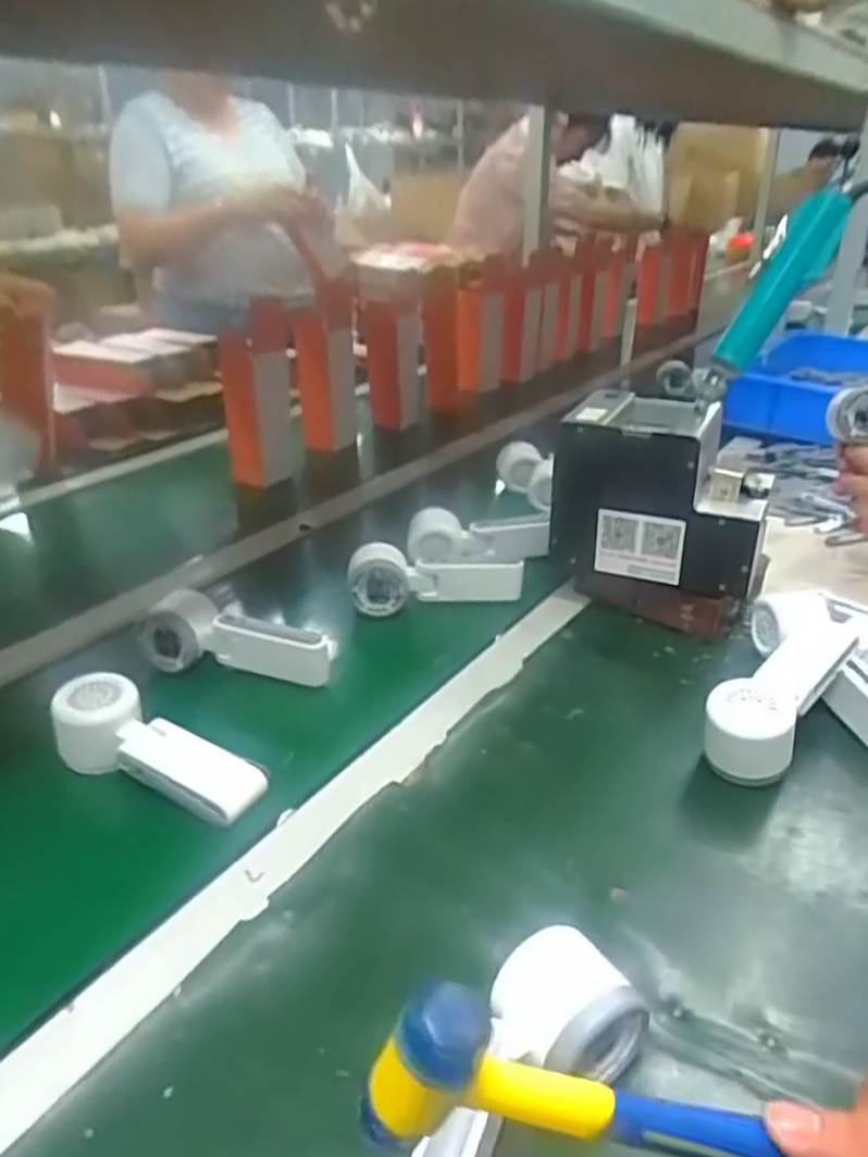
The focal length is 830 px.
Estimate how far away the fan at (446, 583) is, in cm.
79.2
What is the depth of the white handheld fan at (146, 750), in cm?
56.0
